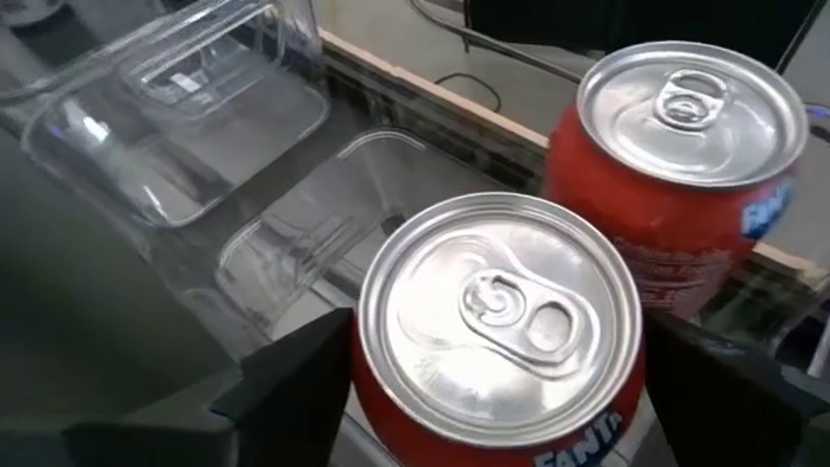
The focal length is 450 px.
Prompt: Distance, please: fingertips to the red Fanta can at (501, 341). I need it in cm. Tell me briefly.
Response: Right now, the red Fanta can at (501, 341) is 2.6 cm from the gripper tips.

